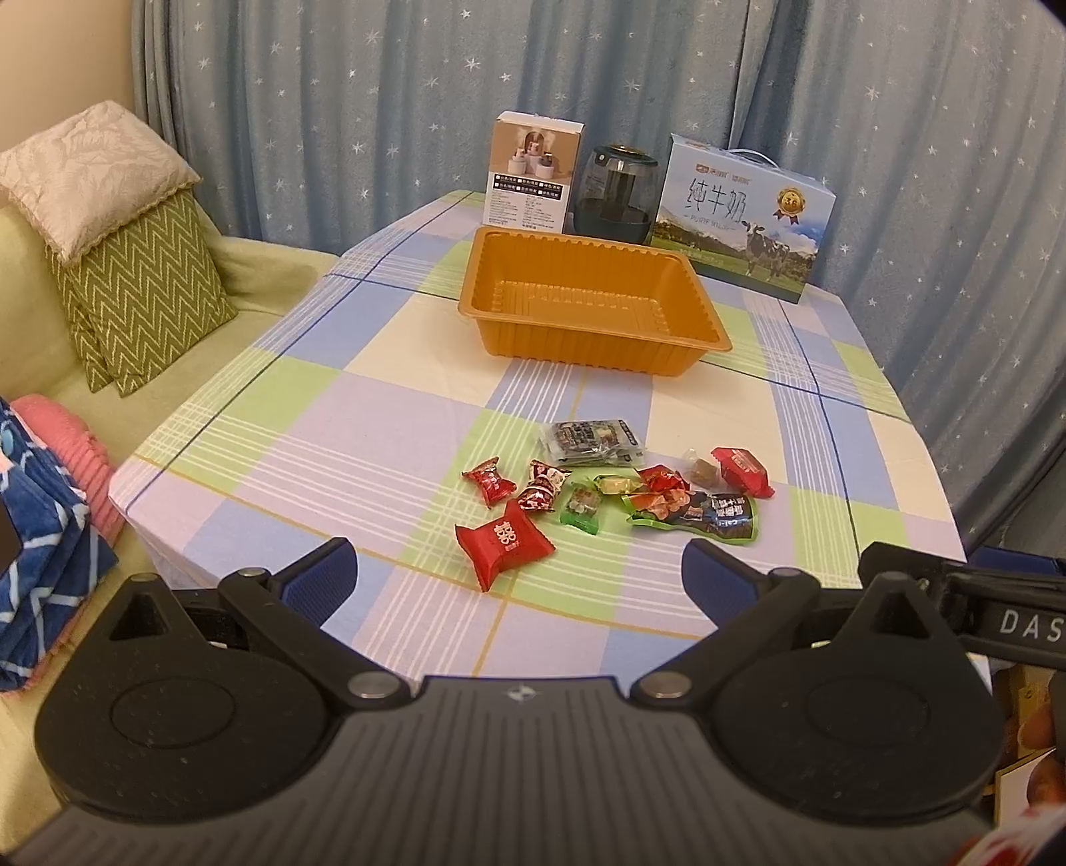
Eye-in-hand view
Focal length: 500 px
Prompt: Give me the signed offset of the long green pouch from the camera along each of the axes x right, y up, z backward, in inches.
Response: (5.4, -2.9, -14.2)

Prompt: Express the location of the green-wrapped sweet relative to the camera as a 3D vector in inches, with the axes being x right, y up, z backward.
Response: (1.8, -2.5, -14.2)

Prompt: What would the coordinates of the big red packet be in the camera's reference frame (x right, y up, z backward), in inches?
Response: (-0.4, -3.1, -12.4)

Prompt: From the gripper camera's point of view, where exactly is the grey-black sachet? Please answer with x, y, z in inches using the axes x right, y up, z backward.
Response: (2.4, -0.6, -15.9)

